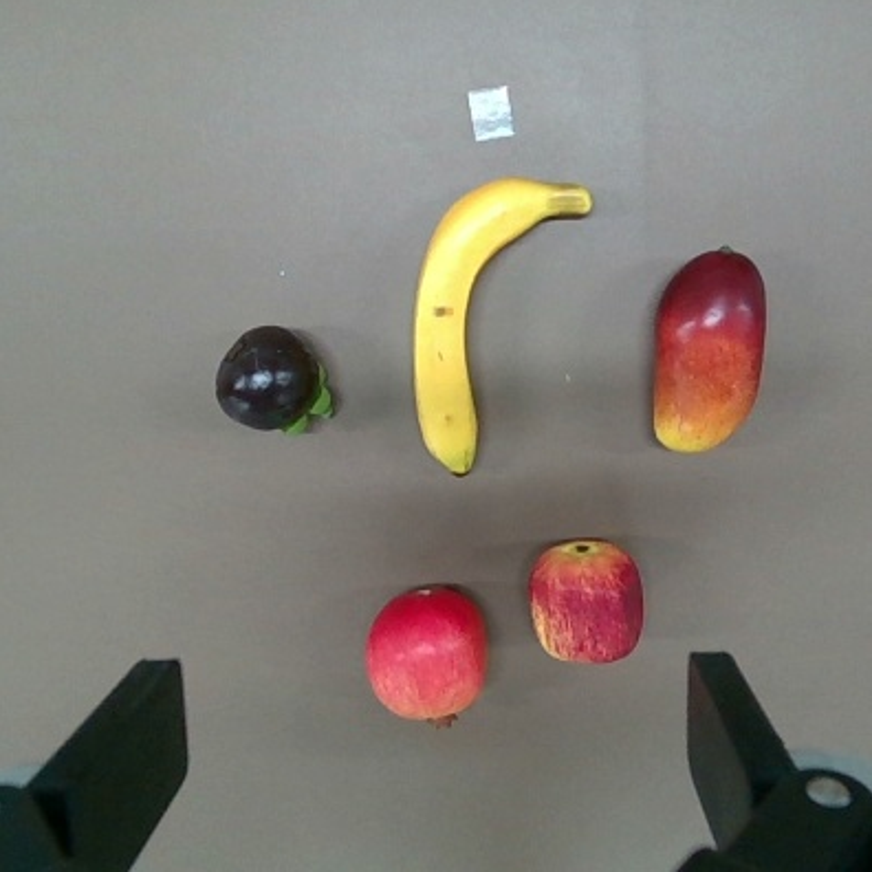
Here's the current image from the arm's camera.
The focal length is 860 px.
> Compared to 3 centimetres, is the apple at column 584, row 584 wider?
Yes.
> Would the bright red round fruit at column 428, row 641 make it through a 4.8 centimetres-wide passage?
No.
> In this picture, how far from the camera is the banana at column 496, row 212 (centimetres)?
49
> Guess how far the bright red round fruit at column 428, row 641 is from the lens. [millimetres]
509
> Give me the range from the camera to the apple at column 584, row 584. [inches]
20
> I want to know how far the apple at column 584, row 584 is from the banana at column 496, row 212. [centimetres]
22
